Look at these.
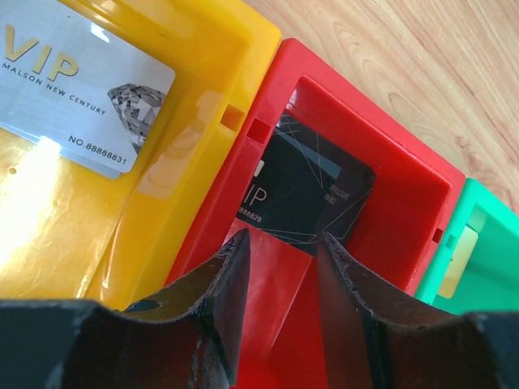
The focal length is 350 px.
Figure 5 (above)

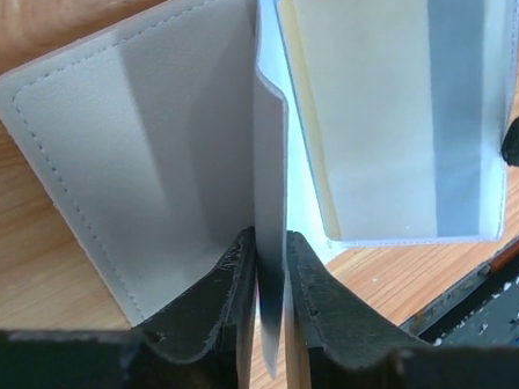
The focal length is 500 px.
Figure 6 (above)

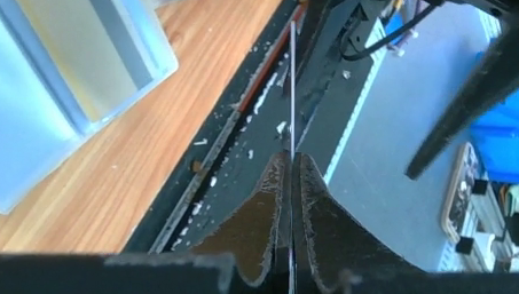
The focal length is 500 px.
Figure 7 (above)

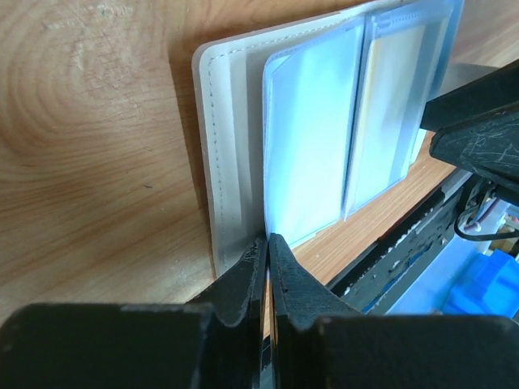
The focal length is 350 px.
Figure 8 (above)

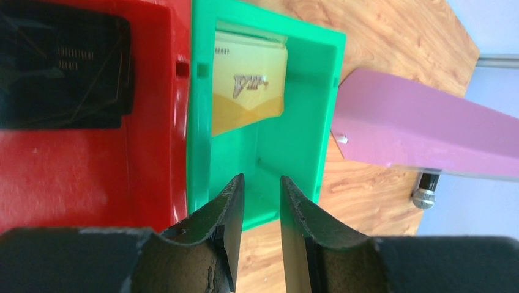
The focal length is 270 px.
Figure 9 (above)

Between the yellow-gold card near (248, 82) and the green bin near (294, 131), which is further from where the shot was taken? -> Seen from the camera, of the green bin near (294, 131) and the yellow-gold card near (248, 82) the further one is the green bin.
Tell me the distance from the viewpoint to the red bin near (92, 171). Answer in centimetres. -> The red bin near (92, 171) has a depth from the camera of 17.7 cm.
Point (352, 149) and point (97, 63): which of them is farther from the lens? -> Comparing how far point (352, 149) and point (97, 63) are from the camera, the farther is point (352, 149).
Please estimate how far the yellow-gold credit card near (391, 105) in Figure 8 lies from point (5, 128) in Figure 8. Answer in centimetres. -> A straight line from the yellow-gold credit card near (391, 105) in Figure 8 to point (5, 128) in Figure 8 would be 14.7 cm long.
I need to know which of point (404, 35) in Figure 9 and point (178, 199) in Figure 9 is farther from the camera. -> Of the pair point (404, 35) in Figure 9 and point (178, 199) in Figure 9, the one farther out is point (404, 35) in Figure 9.
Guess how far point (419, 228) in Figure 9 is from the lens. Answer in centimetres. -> From the lens, point (419, 228) in Figure 9 is about 81.8 cm away.
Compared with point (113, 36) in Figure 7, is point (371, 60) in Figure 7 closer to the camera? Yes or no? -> no
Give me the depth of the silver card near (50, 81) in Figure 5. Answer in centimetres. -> The distance between the lens and the silver card near (50, 81) in Figure 5 is 15.1 cm.
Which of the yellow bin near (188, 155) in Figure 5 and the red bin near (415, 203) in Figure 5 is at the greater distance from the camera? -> Between the yellow bin near (188, 155) in Figure 5 and the red bin near (415, 203) in Figure 5, the greater distance from the camera belongs to the red bin.
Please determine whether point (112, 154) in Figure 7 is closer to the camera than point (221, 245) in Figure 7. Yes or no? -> no
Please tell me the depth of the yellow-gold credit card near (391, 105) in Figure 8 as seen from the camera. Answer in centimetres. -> The picture puts the yellow-gold credit card near (391, 105) in Figure 8 at a depth of 16.2 cm.
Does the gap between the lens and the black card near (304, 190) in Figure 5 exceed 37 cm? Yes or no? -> no
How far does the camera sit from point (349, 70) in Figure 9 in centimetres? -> From the look of it, point (349, 70) in Figure 9 is 33.9 cm from the camera.
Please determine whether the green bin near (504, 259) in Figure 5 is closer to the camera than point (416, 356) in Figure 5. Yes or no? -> no
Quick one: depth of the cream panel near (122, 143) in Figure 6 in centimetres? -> From where the picture was taken, the cream panel near (122, 143) in Figure 6 is about 11.9 cm away.
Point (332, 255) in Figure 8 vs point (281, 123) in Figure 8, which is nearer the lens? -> Of point (332, 255) in Figure 8 and point (281, 123) in Figure 8, the shallower in depth is point (281, 123) in Figure 8.
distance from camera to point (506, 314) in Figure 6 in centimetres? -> The depth of point (506, 314) in Figure 6 is 29.4 cm.
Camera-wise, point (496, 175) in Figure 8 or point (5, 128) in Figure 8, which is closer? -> Comparing how far point (496, 175) in Figure 8 and point (5, 128) in Figure 8 are from the camera, the nearer is point (5, 128) in Figure 8.
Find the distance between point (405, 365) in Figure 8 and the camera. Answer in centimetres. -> The depth of point (405, 365) in Figure 8 is 3.0 cm.
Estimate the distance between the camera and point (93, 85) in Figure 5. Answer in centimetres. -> Looking through the camera, point (93, 85) in Figure 5 is about 15.8 cm away.
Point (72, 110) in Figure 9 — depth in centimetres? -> The picture puts point (72, 110) in Figure 9 at a depth of 13.2 cm.
